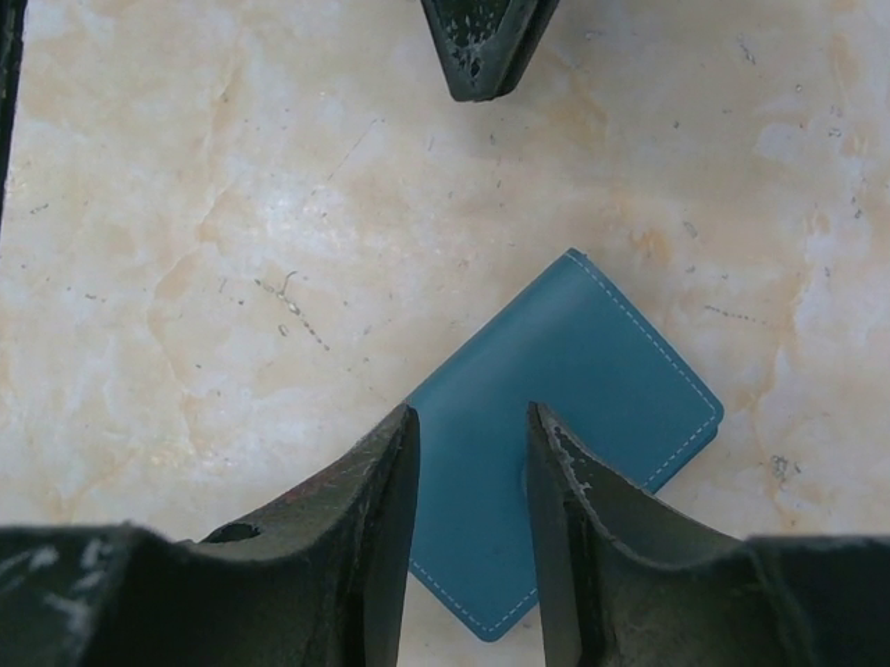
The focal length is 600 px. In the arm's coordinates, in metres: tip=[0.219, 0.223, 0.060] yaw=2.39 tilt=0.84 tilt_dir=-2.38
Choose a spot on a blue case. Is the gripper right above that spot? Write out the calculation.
Blue case: pixel (572, 353)
Where the gripper would land: (467, 405)
Gap right in the picture ≈ 0.031 m
Gap up in the picture ≈ 0.015 m
Picture right, in the arm's axes = (cos(yaw), sin(yaw)) = (cos(2.39), sin(2.39)) = (-0.731, 0.683)
Picture up, in the arm's axes = (-sin(yaw), cos(yaw)) = (-0.683, -0.731)
Move = gap right × picture right + gap up × picture up = 0.031 × (-0.731, 0.683) + 0.015 × (-0.683, -0.731) = (-0.033, 0.010) m
Goal = tip + move = (0.219, 0.223) + (-0.033, 0.010) = (0.186, 0.233) m
Distance to move = √((-0.033)² + 0.010²) = 0.034 m
Lined up (within 0.02 m)? 0.034 ≥ 0.02, so no
